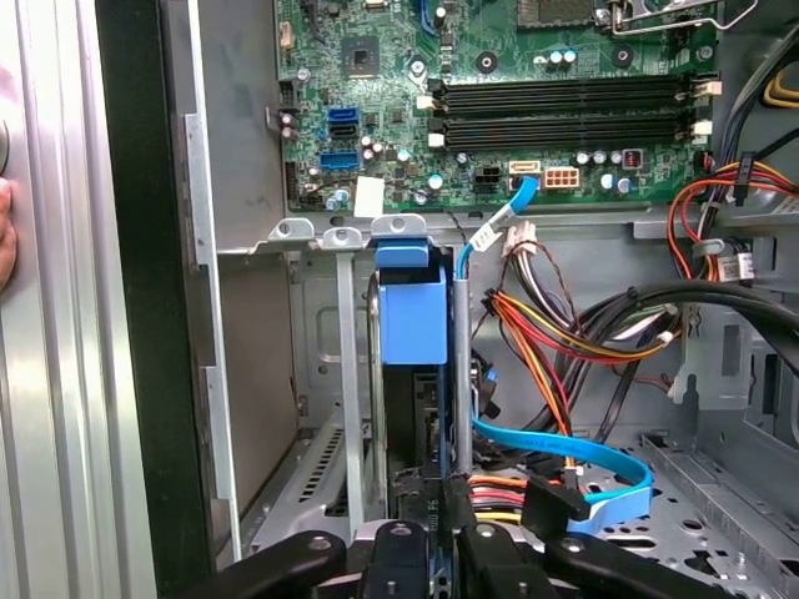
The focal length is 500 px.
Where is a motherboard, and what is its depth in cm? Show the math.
Location: (445, 100)
Endpoints: (277, 107), (709, 107)
Span in pixels = 709 - 277 = 432 px
Real span: about 23.5 cm
Distance = focal length * real span / span in pixels = 500 * 23.5 / 432 = 27.2 cm
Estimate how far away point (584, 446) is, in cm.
19.8
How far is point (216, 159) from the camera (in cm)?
20.7
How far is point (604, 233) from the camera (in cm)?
29.6
